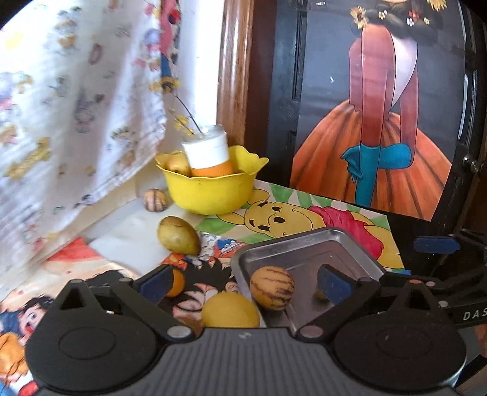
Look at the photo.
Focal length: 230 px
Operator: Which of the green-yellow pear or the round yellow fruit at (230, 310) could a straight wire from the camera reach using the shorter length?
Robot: The round yellow fruit.
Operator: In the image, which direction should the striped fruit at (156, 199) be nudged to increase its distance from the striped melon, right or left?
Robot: Left.
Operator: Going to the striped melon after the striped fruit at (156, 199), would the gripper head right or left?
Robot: Right.
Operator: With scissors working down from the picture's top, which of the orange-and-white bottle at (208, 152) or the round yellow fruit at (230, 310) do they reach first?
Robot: The orange-and-white bottle.
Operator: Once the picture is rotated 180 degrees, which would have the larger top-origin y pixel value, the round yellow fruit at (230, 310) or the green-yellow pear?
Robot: The green-yellow pear.
